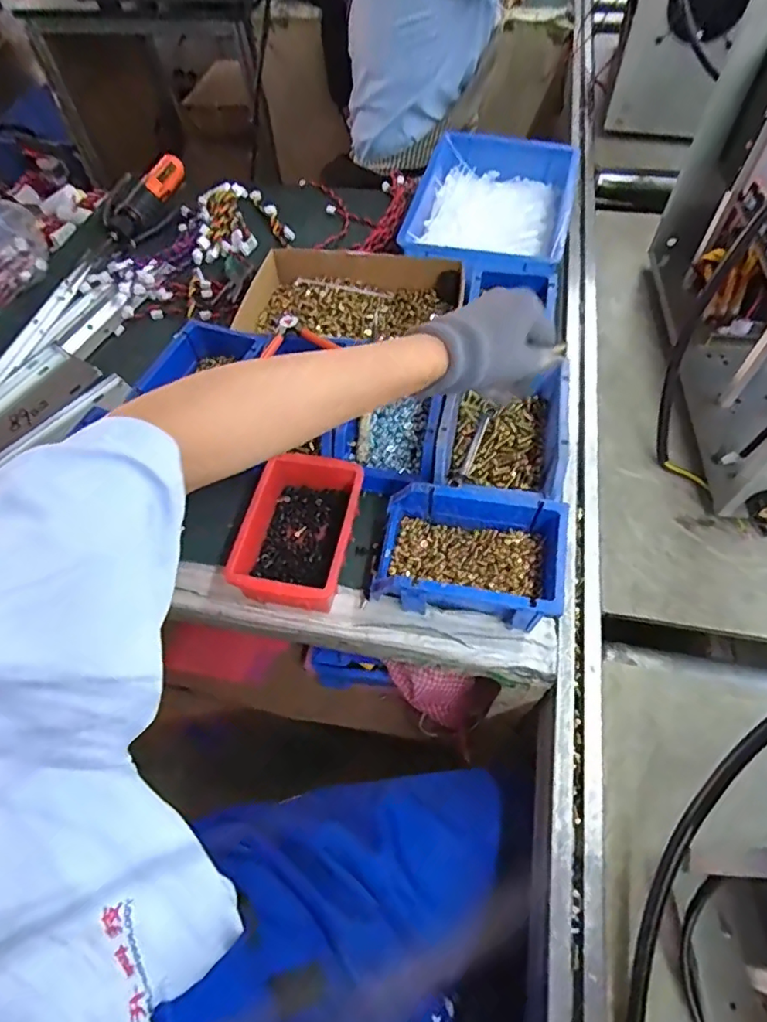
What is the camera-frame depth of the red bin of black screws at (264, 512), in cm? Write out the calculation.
Edges: (316, 456), (276, 605)
Real size across the view ≈ 14.9 cm
Size in pixels = √((316 − 276)² + (605 − 456)²) = 154 px
Focal length ≈ 540 px
Depth = focal length × real size ÷ size in pixels = 540 × 14.9 ÷ 154 = 52.2 cm
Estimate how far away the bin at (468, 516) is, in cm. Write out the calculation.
Edges: (383, 537), (564, 568)
Real size across the view ≈ 16.7 cm
Size in pixels = √((564 − 383)² + (568 − 537)²) = 184 px
Depth = focal length × real size ÷ size in pixels = 540 × 16.7 ÷ 184 = 49.0 cm
